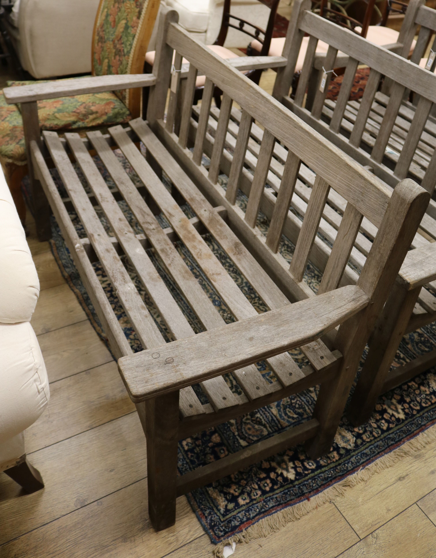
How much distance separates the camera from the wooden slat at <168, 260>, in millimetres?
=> 2182 mm
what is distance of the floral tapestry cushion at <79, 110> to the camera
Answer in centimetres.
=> 270.2 cm
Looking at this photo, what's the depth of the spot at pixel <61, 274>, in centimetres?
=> 265.6 cm
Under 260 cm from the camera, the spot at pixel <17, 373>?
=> yep
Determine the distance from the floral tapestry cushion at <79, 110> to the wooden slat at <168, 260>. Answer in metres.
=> 0.841 m
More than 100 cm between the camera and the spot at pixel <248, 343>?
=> yep
